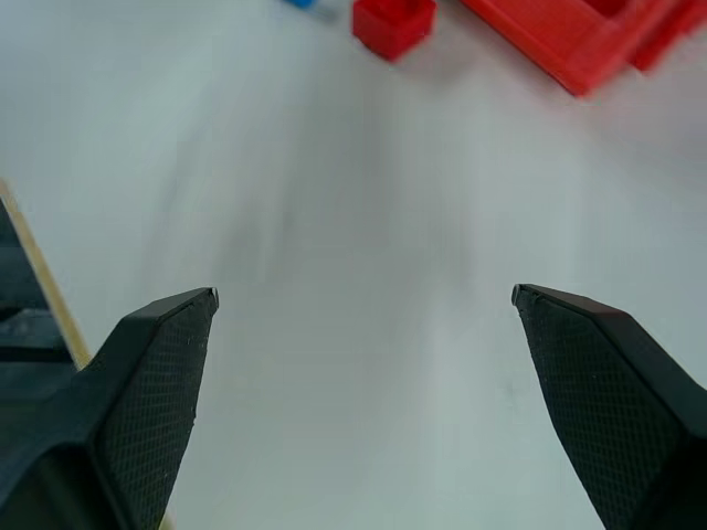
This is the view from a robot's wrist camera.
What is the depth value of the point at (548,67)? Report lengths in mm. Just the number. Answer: 198
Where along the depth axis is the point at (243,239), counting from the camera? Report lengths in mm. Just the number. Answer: 201
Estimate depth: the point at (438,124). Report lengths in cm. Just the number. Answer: 22.2
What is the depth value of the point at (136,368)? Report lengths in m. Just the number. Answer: 0.064
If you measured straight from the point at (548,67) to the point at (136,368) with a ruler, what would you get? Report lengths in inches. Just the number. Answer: 8.2
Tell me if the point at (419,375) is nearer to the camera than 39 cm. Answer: yes
